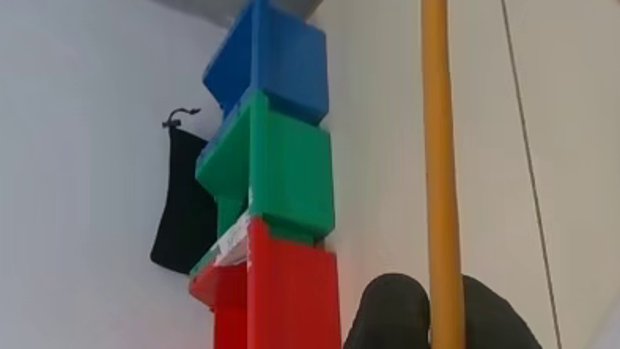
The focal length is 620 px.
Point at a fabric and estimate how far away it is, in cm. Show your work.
Position in the image: (186, 231)
Edges: (168, 197), (216, 204)
Apparent size = √((216 − 168)² + (204 − 197)²) = 49 px
Physical size ≈ 5.1 cm
Distance = focal length × physical size ÷ apparent size = 620 × 5.1 ÷ 49 = 64.5 cm
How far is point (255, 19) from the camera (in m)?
0.576
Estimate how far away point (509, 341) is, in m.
0.071
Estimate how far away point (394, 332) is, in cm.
7.1
